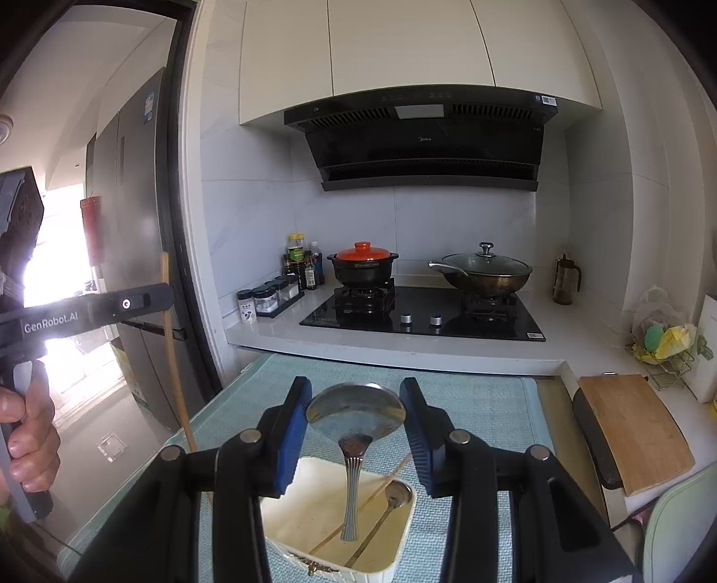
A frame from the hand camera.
Prompt: Depth check: is the spot at pixel [258, 244] in front of the spot at pixel [290, 231] from the camera's point of view?
Response: yes

Prompt: In this picture, how far from the camera is the spot at pixel [404, 316]?
Response: approx. 0.799 m

Prompt: What's the camera depth reading for the spot at pixel [183, 371]?
Response: approx. 0.967 m

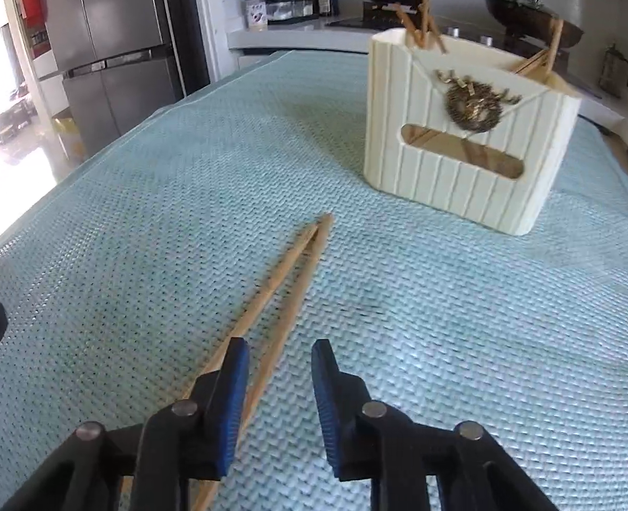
Prompt: Depth check: is the spot at pixel [32, 163] in front of the spot at pixel [296, 384] from the camera's point of view?
Response: no

Prompt: In this picture, how far from the camera is the spot at pixel [137, 164]?
Response: approx. 0.325 m

Prompt: What's the camera depth reading for the spot at pixel [8, 175]?
Response: approx. 2.310 m

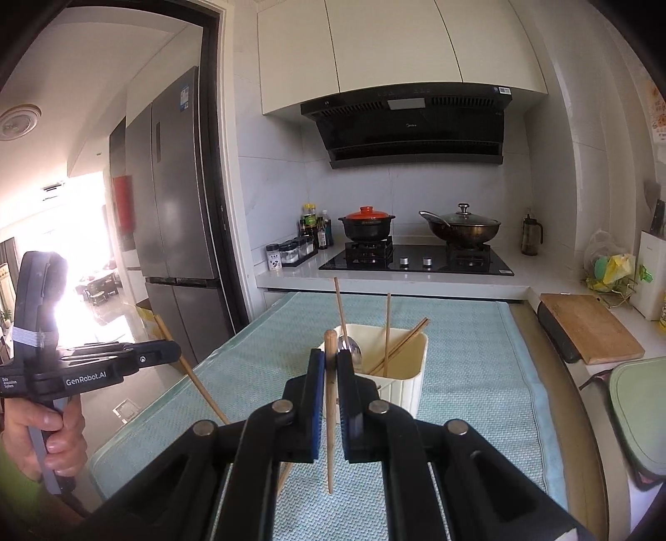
Prompt: Depth check: is the spot at pixel [345, 492] in front of the spot at pixel [490, 192] from the camera's point of view?
Response: yes

Prompt: In this picture, how far from the camera is the spot at pixel [453, 207]?
Response: approx. 1.155 m

Prompt: What's the camera depth reading for the spot at pixel [258, 110]?
Response: approx. 0.930 m

